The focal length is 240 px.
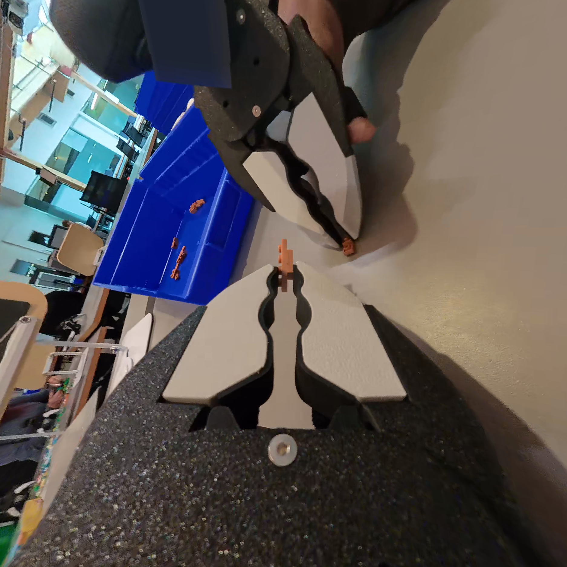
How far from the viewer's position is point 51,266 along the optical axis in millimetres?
2730

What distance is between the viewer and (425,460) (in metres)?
0.048

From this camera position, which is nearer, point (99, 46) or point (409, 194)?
point (99, 46)

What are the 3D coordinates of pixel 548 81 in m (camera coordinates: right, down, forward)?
(0.138, -0.106, 0.126)

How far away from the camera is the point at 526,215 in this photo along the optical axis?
0.378ft

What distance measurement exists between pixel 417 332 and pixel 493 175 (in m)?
0.094

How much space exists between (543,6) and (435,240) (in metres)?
0.147

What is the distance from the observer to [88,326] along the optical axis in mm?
1552

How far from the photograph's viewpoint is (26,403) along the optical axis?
1.632m

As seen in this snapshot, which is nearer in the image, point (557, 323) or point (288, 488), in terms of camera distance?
point (288, 488)

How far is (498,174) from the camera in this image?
12.9cm

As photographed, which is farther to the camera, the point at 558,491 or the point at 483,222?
the point at 483,222

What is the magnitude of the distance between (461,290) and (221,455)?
0.435 ft

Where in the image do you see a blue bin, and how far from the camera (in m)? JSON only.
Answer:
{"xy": [158, 239], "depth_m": 0.485}

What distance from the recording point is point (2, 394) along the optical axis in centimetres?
36.3

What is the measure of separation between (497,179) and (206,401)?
17.2 centimetres

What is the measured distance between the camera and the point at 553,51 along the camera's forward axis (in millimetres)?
129

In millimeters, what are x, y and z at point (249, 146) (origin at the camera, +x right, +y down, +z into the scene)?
(-24, -98, 174)
